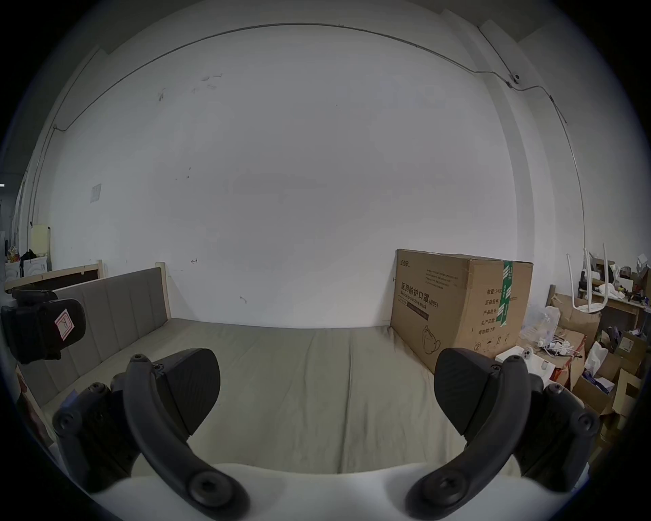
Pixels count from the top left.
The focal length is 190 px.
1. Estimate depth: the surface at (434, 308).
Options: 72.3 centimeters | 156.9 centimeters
72.3 centimeters
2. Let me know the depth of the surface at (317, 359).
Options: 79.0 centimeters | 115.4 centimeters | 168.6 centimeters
79.0 centimeters
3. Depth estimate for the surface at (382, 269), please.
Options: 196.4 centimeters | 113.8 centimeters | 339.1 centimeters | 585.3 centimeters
113.8 centimeters
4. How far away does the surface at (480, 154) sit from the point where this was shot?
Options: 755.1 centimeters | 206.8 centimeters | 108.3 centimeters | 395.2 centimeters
108.3 centimeters
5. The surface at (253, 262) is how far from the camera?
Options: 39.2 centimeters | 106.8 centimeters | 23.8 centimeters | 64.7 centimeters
106.8 centimeters
